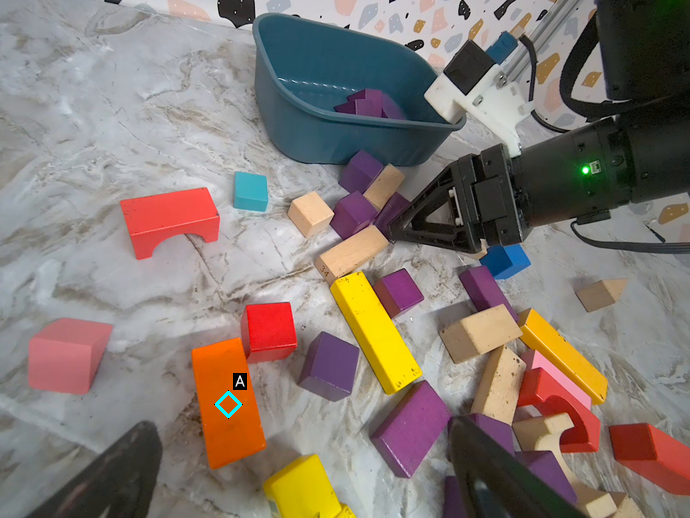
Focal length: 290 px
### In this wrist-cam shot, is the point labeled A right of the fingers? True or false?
False.

